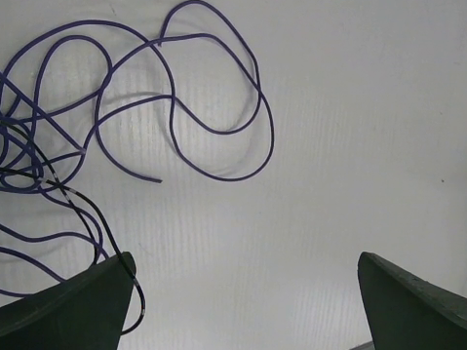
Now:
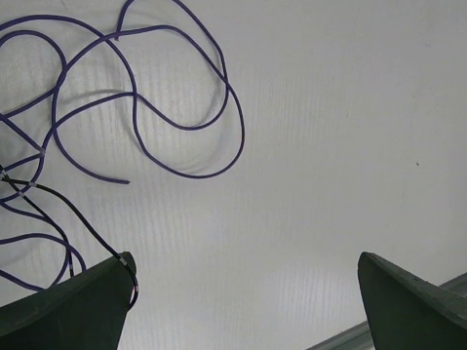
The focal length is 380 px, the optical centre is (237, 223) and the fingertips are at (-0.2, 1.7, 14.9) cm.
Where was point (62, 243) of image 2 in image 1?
[90, 241]
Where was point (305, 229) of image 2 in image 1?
[327, 239]
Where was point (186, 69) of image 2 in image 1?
[222, 76]
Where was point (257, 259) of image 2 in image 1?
[278, 265]
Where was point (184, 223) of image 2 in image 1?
[210, 225]
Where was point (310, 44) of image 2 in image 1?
[342, 57]
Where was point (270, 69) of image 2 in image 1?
[301, 80]
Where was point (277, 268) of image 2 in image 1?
[297, 275]
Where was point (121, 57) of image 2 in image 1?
[163, 61]
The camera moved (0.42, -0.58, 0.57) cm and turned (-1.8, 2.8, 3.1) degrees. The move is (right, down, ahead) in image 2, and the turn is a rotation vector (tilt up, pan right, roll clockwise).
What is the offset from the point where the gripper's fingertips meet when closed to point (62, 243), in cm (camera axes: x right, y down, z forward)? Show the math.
Same point in image 1: (90, 241)
Lens distortion: small
With the camera's turn undone = (90, 241) rotated by (1.8, -2.8, -3.1) degrees = (69, 238)
Disparity in x = 69 - 62 = 7 px, too small to triangulate
Depth by eye ~ 20.4 cm
Right of the camera = (x - centre x) * depth / focal length = (62 - 237) * 20.4 / 380 = -9.4 cm
Down from the camera = (y - centre y) * depth / focal length = (243 - 223) * 20.4 / 380 = 1.1 cm
Offset = (right, down, depth) - fingertips = (-9.4, 1.1, 20.4) - (-0.2, 1.7, 14.9) = (-9.2, -0.6, 5.5) cm
Between the fingers? no
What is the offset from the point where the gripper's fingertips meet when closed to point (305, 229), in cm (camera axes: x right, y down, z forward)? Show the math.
Same point in image 1: (327, 239)
Lens distortion: small
With the camera's turn undone = (327, 239) rotated by (1.8, -2.8, -3.1) degrees = (308, 223)
Disparity in y = 223 - 229 = -6 px, too small to triangulate
Depth by eye ~ 30.5 cm
Right of the camera = (x - centre x) * depth / focal length = (305 - 237) * 30.5 / 380 = 5.5 cm
Down from the camera = (y - centre y) * depth / focal length = (229 - 223) * 30.5 / 380 = 0.5 cm
Offset = (right, down, depth) - fingertips = (5.5, 0.5, 30.5) - (-0.2, 1.7, 14.9) = (5.7, -1.2, 15.6) cm
Between the fingers? no
